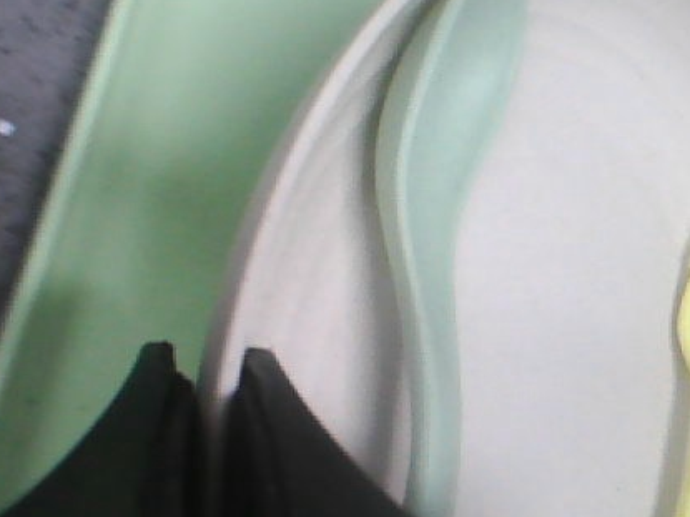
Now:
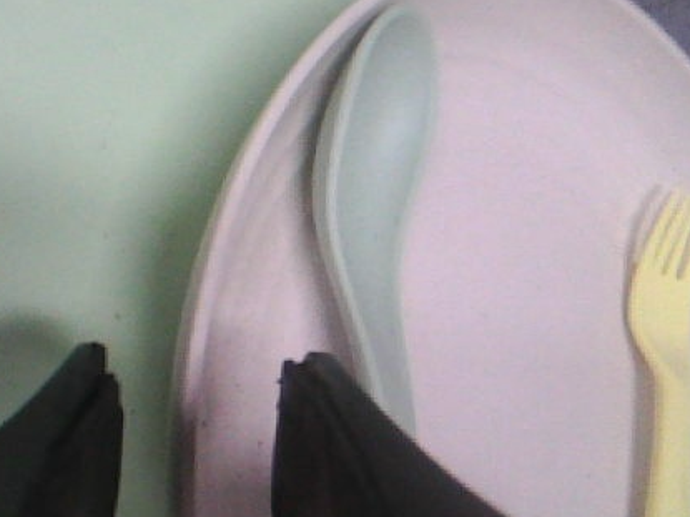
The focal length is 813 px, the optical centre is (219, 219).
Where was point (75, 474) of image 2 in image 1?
on the gripper
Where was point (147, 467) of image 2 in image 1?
hidden
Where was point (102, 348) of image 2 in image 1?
on the gripper
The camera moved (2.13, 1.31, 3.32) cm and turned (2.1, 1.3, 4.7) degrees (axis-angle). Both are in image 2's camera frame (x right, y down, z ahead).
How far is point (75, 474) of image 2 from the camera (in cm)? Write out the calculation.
Same point in image 1: it moves with the camera, so can't triangulate
Depth by eye ~ 9.2 cm
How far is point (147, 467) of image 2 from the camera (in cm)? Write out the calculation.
Same point in image 1: hidden, so can't triangulate
Depth by eye ~ 15.1 cm
